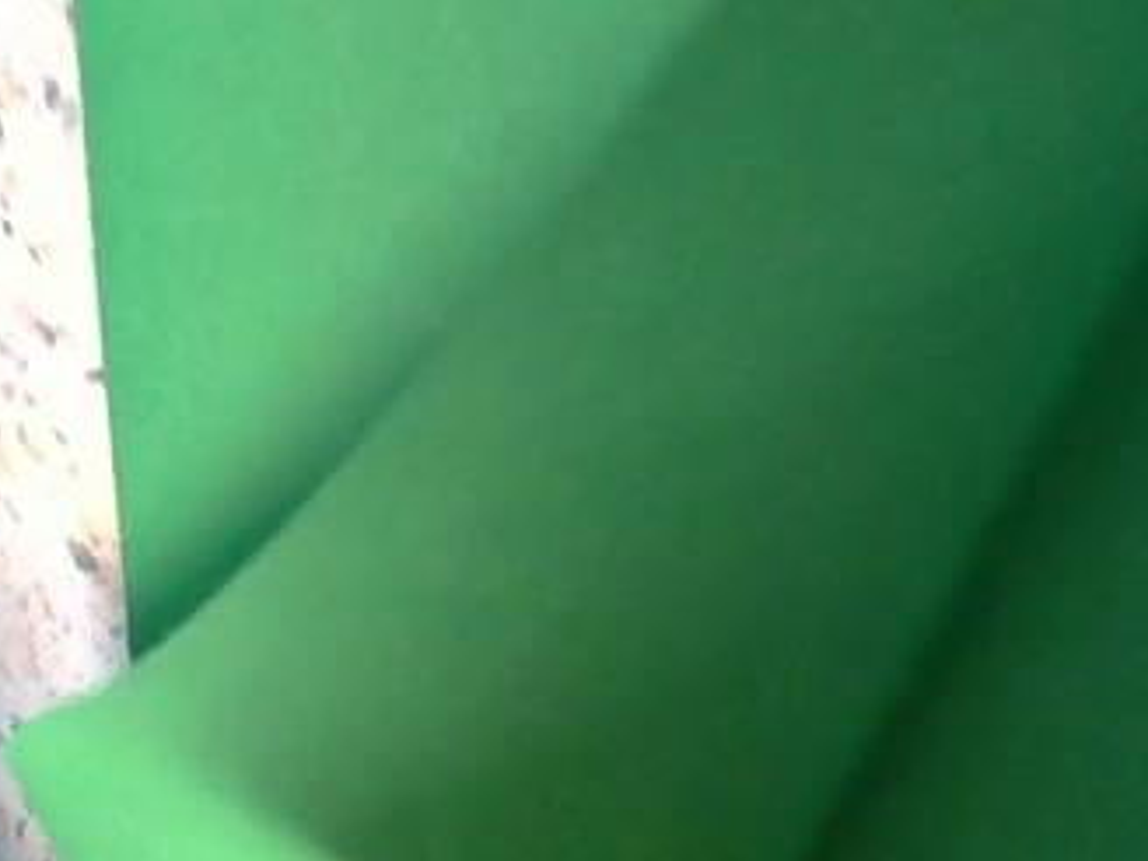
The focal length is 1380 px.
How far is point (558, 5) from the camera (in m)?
0.069
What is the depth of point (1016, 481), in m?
0.063
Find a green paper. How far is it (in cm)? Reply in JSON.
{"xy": [544, 687], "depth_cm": 8.3}
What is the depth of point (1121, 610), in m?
0.062
